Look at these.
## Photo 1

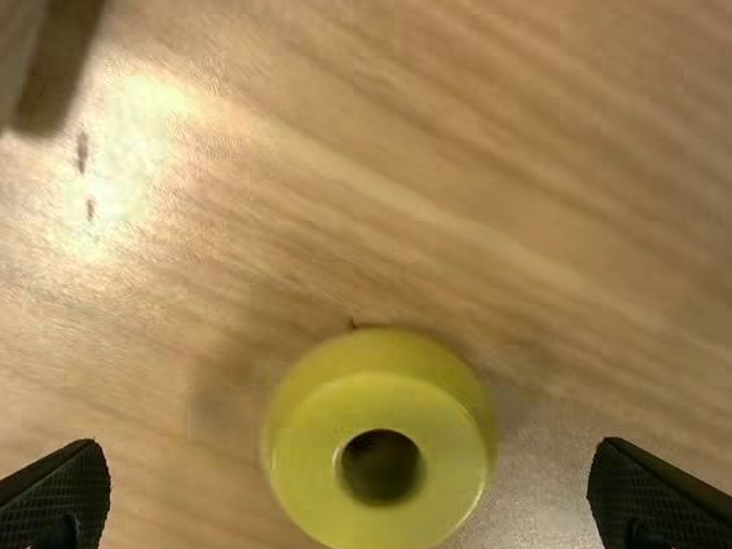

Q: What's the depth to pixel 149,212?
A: Approx. 10.5 cm
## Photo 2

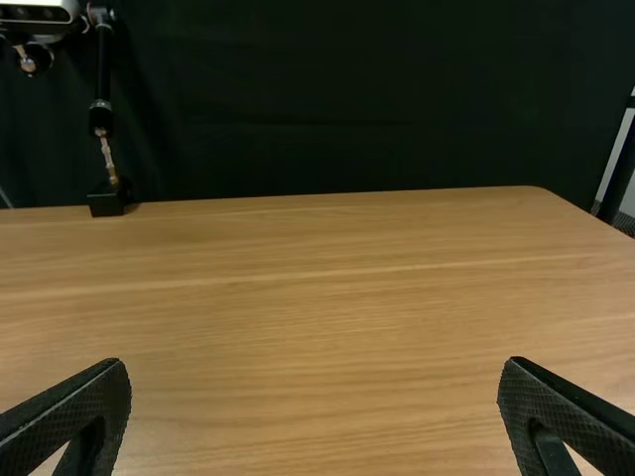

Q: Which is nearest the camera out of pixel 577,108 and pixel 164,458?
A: Pixel 164,458
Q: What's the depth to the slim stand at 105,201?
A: Approx. 55.4 cm
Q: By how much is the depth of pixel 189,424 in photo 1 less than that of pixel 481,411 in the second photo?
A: 15.7 cm
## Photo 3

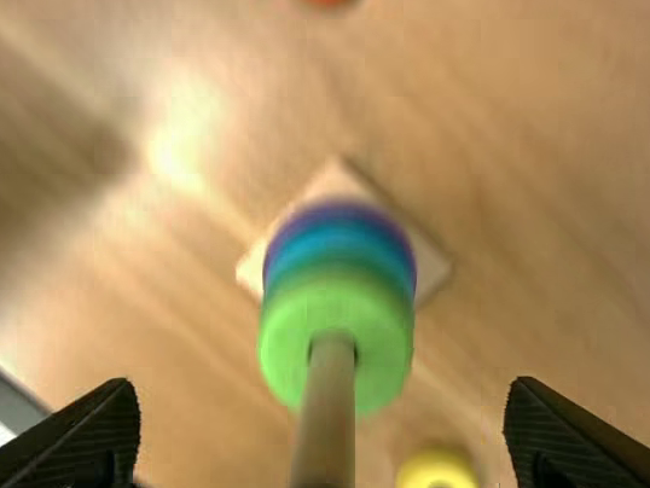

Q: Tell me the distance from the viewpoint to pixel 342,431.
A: Approx. 11.0 cm
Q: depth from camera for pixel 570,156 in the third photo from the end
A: Approx. 10.3 cm
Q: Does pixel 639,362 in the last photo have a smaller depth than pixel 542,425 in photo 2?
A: No
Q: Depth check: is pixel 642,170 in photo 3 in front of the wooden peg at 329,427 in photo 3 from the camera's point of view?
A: No
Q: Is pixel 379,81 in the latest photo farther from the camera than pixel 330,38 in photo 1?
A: Yes
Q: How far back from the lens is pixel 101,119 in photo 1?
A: Approx. 10.0 cm
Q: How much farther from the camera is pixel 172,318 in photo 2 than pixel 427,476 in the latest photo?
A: 8.9 cm
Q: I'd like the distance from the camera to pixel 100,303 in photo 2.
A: Approx. 38.3 cm
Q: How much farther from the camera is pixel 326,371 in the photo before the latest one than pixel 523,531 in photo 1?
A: 18.2 cm
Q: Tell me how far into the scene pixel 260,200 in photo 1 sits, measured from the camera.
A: Approx. 10.4 cm
